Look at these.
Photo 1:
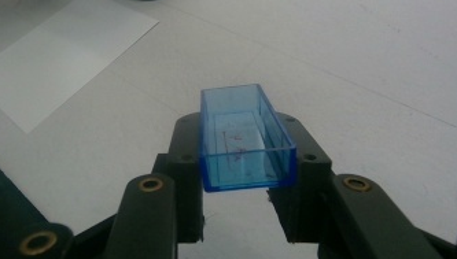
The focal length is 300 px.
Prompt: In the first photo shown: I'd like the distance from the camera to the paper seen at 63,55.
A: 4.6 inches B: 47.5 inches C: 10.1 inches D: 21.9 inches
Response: C

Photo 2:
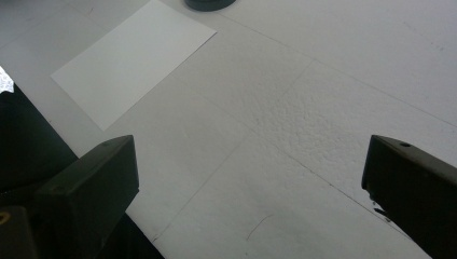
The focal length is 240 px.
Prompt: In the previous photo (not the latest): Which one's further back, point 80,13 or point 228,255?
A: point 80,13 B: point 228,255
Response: A

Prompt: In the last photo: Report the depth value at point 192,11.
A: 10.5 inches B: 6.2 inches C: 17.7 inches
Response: A

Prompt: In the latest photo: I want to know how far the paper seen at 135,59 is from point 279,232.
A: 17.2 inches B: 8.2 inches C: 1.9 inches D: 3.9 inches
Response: B

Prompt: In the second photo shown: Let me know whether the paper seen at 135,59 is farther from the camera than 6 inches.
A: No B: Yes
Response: B

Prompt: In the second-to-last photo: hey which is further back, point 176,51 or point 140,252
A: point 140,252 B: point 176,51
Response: B

